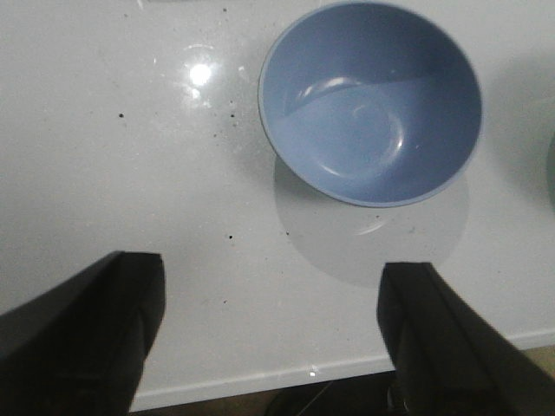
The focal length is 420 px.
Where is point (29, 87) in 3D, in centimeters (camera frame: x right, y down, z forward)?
(-17.6, -7.2, 30.4)

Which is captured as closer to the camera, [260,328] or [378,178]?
[260,328]

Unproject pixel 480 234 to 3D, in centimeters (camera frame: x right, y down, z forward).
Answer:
(13.7, 3.1, 28.9)

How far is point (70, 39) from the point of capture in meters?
0.316

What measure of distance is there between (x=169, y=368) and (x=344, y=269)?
0.124m

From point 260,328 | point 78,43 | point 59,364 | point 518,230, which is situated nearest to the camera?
point 59,364

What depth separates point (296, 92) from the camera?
11.66 inches

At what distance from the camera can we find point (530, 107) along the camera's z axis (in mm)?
316

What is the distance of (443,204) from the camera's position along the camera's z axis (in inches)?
11.56

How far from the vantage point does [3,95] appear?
0.301 meters

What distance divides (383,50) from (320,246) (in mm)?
141

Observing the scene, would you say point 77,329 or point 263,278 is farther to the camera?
point 263,278

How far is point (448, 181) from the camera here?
23.8 cm

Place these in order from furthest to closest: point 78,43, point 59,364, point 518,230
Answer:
point 78,43 → point 518,230 → point 59,364

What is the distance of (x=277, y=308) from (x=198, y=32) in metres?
0.210

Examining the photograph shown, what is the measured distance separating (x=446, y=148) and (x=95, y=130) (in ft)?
0.766

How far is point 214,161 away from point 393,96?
136 mm

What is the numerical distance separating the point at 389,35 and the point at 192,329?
0.229m

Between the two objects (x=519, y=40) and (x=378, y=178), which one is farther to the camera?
(x=519, y=40)

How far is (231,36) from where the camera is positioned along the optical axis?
0.322m

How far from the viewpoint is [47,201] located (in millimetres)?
282

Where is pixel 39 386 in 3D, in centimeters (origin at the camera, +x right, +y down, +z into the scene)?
(-3.8, 3.2, 6.8)

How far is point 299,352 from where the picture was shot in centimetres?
26.4
